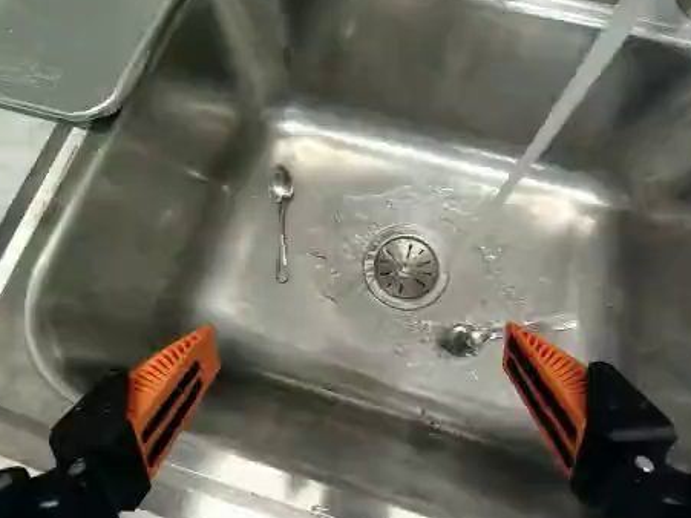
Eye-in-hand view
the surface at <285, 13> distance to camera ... 38 centimeters.
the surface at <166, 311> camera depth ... 42 centimeters.
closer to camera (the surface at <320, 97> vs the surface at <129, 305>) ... The surface at <129, 305>.
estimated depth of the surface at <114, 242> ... 32 centimeters.
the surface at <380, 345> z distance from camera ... 46 centimeters.
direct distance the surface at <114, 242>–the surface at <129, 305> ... 7 centimeters.
